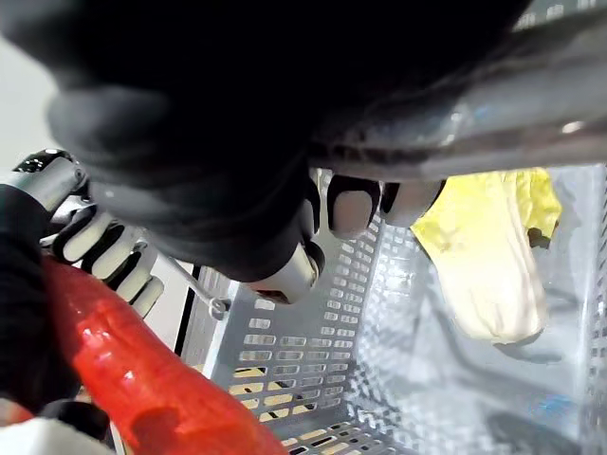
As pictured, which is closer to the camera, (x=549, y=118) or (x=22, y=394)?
(x=549, y=118)

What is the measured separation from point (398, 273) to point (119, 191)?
329mm

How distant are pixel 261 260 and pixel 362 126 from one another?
0.140 ft

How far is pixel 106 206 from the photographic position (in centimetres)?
6.5

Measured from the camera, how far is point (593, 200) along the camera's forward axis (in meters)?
0.244

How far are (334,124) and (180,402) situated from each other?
0.365 ft

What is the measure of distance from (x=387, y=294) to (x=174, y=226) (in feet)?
1.048

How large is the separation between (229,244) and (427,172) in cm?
5.0

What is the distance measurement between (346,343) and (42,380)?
28.5 cm

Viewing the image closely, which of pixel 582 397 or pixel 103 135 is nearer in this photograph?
pixel 103 135

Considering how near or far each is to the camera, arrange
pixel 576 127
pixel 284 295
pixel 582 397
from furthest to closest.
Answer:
1. pixel 582 397
2. pixel 284 295
3. pixel 576 127

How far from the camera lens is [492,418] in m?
0.258

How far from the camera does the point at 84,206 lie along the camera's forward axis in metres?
0.161

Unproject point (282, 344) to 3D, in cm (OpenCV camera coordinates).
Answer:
(-1.3, 9.9, 26.6)

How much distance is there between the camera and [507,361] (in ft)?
0.857

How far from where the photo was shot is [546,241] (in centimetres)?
25.5

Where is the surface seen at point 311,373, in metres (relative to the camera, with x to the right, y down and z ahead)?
(0.016, 0.142, 0.300)

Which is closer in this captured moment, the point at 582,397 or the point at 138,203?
the point at 138,203

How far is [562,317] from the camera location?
0.243 meters

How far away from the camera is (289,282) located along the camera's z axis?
94 millimetres

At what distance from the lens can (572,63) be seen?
0.141ft

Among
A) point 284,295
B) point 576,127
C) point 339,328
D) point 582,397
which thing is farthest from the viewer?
point 339,328

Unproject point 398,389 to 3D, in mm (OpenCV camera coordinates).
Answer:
(112, 164, 312)
